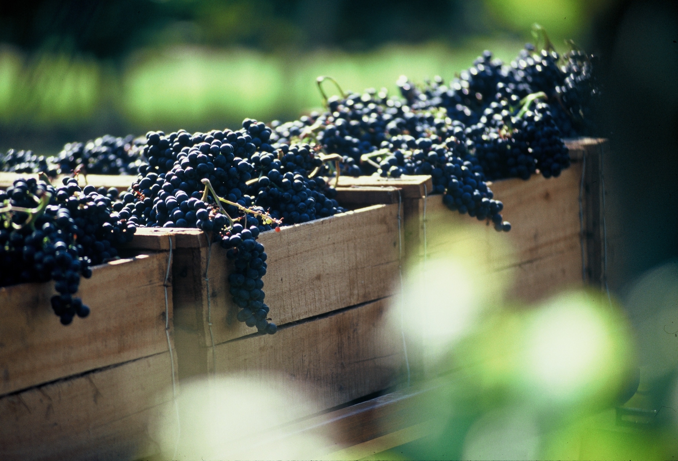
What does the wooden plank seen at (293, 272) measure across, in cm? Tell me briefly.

Maybe 10.4 cm.

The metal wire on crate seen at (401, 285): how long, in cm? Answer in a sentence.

That's around 24.3 cm.

